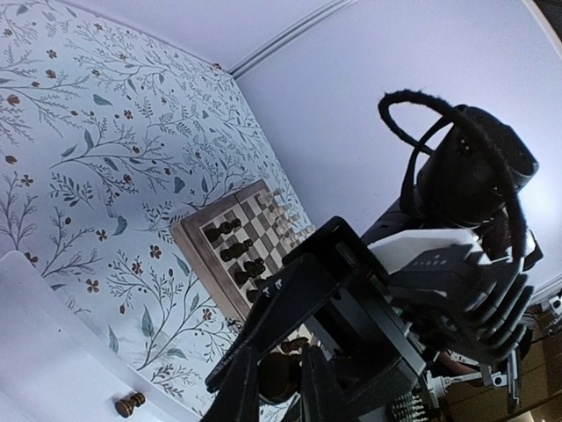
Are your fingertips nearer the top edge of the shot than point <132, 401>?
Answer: Yes.
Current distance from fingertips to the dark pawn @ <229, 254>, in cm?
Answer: 28.0 cm.
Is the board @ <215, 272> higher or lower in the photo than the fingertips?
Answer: Higher.
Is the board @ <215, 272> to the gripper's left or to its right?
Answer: Left.
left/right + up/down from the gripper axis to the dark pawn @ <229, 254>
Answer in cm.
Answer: Left 6.2 cm; down 12.5 cm.
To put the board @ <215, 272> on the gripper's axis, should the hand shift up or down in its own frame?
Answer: Down.
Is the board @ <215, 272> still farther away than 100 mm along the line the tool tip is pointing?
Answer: Yes.
